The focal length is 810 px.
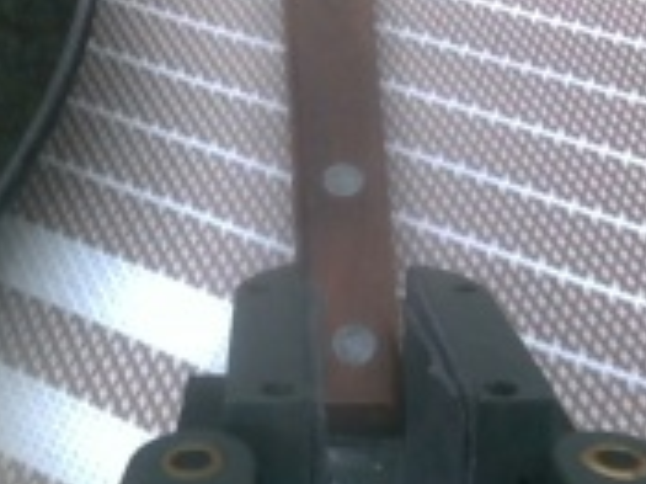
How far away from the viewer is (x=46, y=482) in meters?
0.105

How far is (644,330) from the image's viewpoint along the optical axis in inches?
4.59

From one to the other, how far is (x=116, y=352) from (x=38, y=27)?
1.97 inches

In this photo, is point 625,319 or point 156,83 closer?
point 625,319

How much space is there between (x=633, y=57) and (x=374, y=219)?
7.1cm

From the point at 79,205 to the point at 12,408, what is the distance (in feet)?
0.114

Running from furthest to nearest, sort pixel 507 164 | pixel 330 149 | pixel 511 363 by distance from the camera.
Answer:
pixel 507 164 → pixel 330 149 → pixel 511 363

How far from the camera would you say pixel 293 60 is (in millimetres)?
124

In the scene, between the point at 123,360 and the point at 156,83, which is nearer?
the point at 123,360

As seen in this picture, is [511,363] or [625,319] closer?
[511,363]

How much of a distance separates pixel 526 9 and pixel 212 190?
69 millimetres

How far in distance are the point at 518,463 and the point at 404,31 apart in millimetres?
98

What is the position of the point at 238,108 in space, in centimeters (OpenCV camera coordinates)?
(-1.5, -2.3, 13.9)

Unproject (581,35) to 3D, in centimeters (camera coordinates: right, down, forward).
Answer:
(4.6, -3.7, 14.8)

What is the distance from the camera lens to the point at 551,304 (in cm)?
11.9

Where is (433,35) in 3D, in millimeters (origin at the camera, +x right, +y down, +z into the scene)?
(20, -37, 148)

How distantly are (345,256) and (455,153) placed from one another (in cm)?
4.3

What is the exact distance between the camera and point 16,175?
101 millimetres

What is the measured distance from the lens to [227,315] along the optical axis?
0.385ft

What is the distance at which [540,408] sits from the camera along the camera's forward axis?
0.067m

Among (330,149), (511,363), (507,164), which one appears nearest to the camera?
(511,363)

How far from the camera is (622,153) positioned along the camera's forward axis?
0.134 metres

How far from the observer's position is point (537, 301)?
0.391 feet
